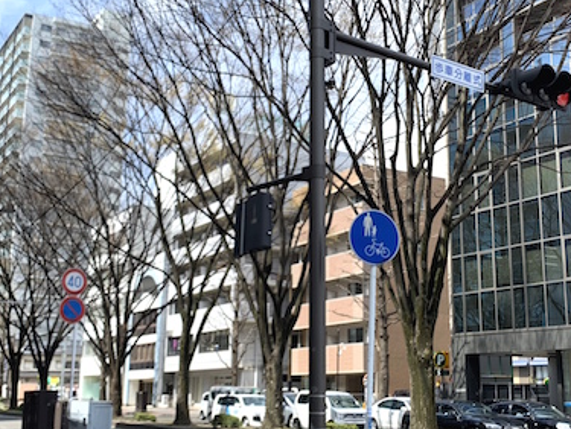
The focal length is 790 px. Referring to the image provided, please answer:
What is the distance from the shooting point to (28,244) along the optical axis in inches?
1431

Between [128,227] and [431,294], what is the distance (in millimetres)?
20171

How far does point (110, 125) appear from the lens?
25933mm

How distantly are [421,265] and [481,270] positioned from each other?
22526 mm

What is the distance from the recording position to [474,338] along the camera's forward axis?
41866 mm

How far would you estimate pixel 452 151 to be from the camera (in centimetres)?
2984

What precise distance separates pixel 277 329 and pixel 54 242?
14.4 metres

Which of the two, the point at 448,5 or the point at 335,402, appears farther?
the point at 335,402

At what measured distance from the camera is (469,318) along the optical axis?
42.7m

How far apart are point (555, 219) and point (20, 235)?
24.9m

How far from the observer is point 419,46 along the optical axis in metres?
18.3

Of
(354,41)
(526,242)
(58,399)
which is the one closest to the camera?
(354,41)

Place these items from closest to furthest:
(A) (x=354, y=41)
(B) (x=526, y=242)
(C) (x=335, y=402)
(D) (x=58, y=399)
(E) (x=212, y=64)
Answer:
(A) (x=354, y=41) < (D) (x=58, y=399) < (E) (x=212, y=64) < (C) (x=335, y=402) < (B) (x=526, y=242)

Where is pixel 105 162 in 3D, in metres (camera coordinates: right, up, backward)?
(-7.22, 2.15, -33.00)

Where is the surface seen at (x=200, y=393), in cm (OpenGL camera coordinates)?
(-779, -1660, -7542)

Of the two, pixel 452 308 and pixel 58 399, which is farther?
pixel 452 308

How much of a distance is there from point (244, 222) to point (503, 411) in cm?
2160

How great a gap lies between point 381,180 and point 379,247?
11.8 meters

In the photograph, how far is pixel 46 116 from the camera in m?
31.0

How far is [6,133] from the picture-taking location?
41394 millimetres

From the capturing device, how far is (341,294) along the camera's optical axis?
54.4 meters

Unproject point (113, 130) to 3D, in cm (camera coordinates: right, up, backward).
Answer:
(-528, 263, -2516)

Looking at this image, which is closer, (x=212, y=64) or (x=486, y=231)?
(x=212, y=64)
